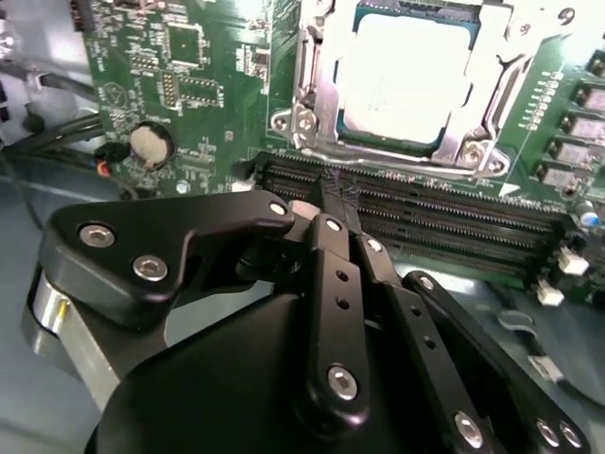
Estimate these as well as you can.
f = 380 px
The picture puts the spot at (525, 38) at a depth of 12.5 centimetres.
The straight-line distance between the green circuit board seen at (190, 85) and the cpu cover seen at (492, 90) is 12.6 centimetres.
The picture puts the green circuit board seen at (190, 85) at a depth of 17.0 centimetres.
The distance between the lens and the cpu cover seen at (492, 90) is 13.6 centimetres.
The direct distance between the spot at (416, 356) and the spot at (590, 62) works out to 12.4 centimetres.
